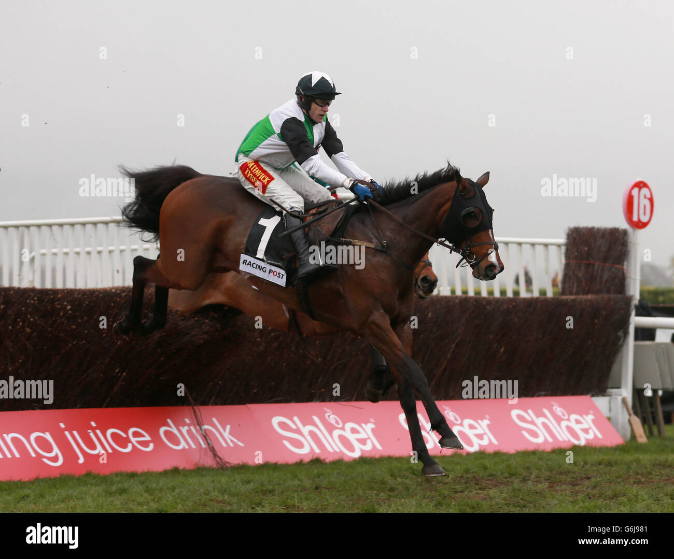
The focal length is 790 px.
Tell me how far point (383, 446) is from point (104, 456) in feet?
8.05

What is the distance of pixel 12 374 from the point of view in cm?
618

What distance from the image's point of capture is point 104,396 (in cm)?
659

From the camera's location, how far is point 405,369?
16.7 ft

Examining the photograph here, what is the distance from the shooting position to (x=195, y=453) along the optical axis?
6445mm

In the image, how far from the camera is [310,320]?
248 inches

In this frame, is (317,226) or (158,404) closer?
(317,226)

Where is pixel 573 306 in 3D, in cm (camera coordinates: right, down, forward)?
(270, 31, 899)

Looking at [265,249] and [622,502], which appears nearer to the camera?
[622,502]

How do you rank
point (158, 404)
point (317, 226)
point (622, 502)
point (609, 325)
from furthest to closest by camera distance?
1. point (609, 325)
2. point (158, 404)
3. point (317, 226)
4. point (622, 502)

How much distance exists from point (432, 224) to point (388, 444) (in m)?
2.56

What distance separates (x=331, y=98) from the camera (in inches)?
223

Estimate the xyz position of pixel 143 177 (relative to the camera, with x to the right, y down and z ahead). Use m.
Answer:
(-1.62, -0.85, 6.57)

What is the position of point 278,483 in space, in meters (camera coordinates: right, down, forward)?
(-0.40, 1.40, 5.41)

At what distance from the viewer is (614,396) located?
9062 mm

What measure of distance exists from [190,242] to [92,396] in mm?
1586

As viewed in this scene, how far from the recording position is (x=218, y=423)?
6668 millimetres

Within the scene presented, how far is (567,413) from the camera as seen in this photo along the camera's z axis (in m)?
8.40

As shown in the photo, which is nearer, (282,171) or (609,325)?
(282,171)

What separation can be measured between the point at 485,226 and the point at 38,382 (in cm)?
373

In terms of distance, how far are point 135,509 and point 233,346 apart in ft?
8.29

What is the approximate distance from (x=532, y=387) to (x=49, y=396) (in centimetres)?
509

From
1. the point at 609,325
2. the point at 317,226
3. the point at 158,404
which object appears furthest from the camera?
the point at 609,325
